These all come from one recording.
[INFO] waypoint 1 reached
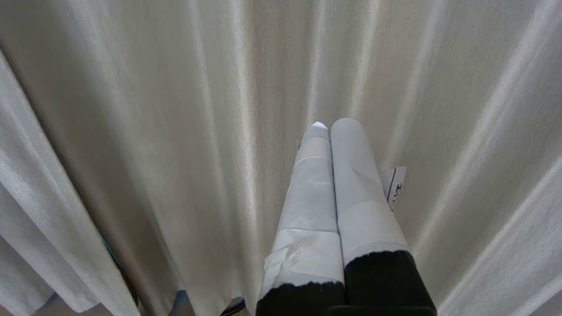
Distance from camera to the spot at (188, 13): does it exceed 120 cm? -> no
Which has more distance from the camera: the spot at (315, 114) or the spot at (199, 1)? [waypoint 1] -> Farther: the spot at (315, 114)
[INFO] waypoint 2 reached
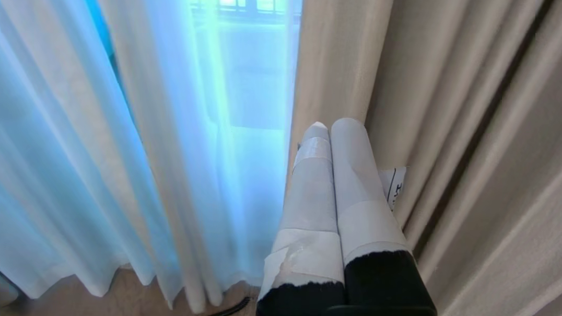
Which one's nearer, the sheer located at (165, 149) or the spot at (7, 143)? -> The sheer located at (165, 149) is closer.
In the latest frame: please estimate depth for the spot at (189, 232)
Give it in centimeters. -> 83.0 cm, roughly.
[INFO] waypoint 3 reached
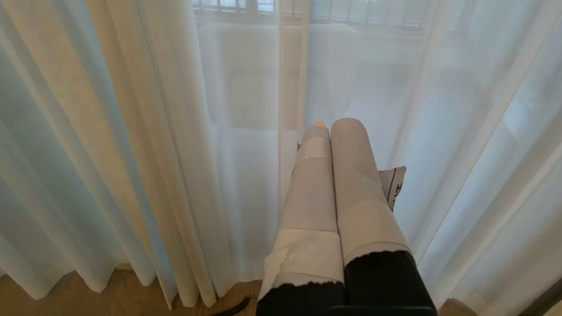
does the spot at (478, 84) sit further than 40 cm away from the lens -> yes
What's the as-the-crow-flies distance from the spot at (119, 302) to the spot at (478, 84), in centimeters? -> Straight line: 122.8 cm.
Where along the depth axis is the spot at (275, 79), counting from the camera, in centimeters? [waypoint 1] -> It's roughly 54.0 cm from the lens.
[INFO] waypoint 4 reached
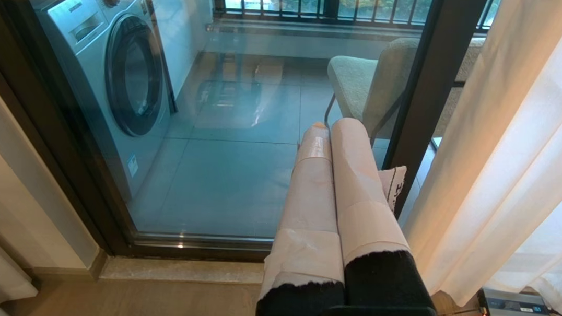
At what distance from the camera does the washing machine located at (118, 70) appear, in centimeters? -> Estimated at 81.1 cm.
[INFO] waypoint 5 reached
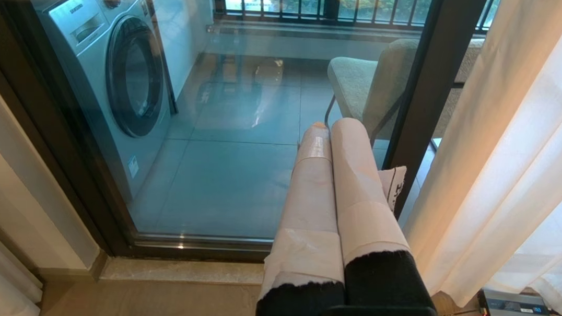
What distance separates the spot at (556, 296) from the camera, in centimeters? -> 102.9 cm.
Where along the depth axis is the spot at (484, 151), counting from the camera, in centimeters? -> Roughly 52.9 cm from the viewpoint.
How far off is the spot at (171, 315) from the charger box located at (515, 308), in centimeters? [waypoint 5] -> Somewhere around 113.9 cm.
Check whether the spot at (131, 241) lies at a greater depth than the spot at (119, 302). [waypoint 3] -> no
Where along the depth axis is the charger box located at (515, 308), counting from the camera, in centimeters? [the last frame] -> The camera is 105.7 cm from the charger box located at (515, 308).
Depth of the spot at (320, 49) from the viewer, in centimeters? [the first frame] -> Somewhere near 51.3 cm.
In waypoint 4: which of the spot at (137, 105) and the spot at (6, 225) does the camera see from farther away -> Probably the spot at (6, 225).
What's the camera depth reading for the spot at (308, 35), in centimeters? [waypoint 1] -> The camera is 48.9 cm from the spot at (308, 35).
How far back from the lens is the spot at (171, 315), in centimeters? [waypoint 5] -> Somewhere near 115.0 cm.
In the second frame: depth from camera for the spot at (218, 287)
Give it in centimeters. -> 101.6 cm from the camera.
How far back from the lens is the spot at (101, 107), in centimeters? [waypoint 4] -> About 88.6 cm from the camera.
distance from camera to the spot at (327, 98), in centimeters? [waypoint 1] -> Roughly 57.3 cm.
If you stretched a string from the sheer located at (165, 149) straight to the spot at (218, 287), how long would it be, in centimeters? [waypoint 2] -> Close to 54.5 cm.
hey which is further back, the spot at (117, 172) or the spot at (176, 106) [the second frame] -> It would be the spot at (117, 172).
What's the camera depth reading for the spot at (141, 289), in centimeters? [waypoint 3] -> It's about 118.4 cm away.
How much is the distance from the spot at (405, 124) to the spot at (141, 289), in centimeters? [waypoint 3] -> Looks like 105.0 cm.
